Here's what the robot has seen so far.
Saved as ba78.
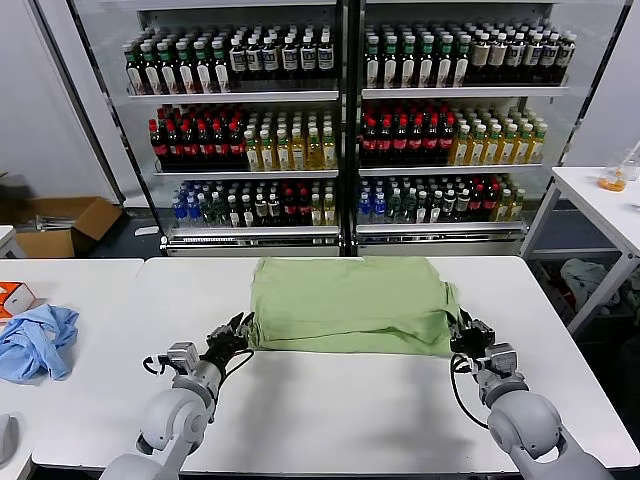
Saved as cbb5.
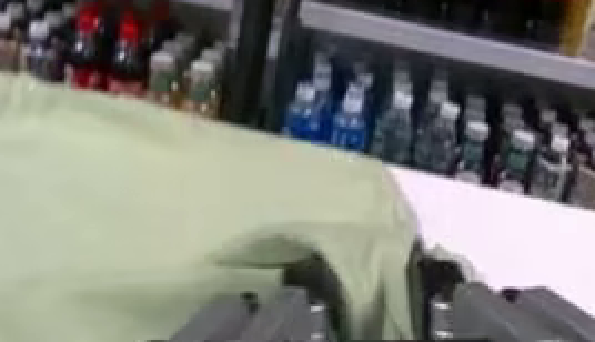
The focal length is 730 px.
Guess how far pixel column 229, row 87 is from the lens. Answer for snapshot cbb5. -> 1167 millimeters
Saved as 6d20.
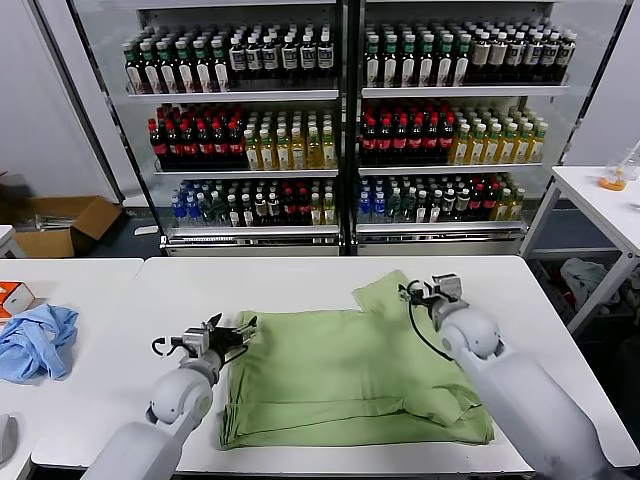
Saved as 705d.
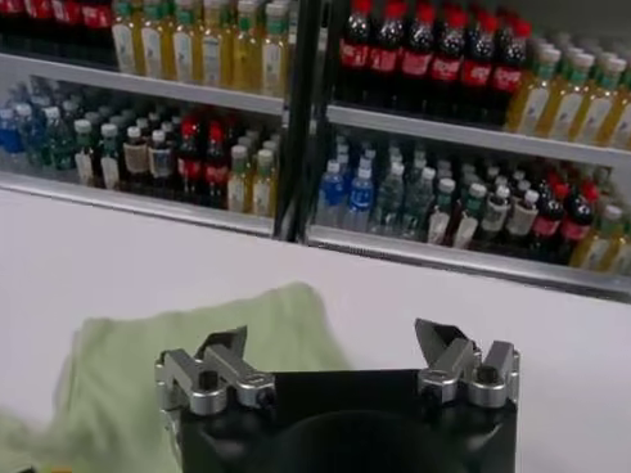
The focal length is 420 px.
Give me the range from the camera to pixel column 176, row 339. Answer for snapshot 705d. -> 274 millimeters
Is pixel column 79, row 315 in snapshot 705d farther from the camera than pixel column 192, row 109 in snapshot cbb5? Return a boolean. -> false
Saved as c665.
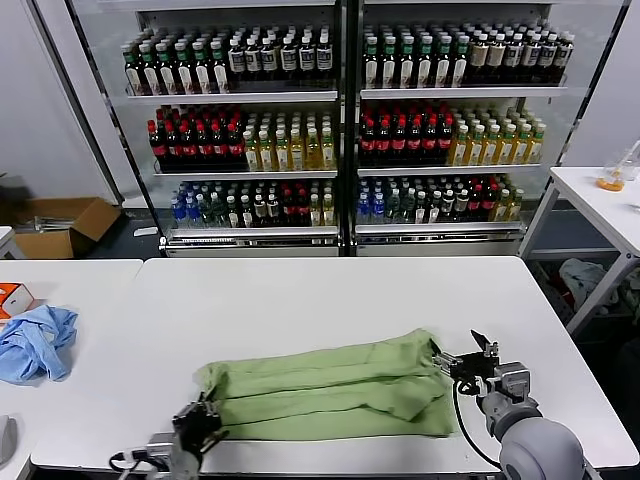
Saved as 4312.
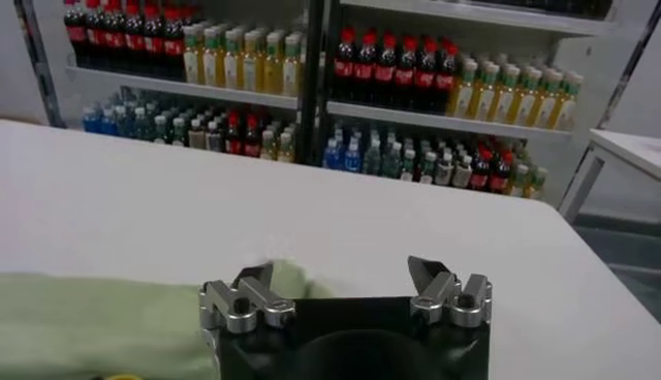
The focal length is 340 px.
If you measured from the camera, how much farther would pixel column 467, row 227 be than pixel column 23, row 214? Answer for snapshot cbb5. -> 61 millimeters
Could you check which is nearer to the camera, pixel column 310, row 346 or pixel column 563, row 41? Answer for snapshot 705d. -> pixel column 310, row 346
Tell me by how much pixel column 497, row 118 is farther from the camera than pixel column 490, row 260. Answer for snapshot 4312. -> 803 millimeters
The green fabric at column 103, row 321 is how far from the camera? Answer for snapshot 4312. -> 280 millimeters
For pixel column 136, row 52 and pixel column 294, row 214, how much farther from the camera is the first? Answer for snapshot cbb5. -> 849 millimeters
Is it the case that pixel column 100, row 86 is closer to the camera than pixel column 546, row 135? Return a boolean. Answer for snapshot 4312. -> false
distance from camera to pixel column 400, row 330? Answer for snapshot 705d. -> 305 millimeters
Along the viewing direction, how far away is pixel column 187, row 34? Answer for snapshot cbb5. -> 1400 millimeters
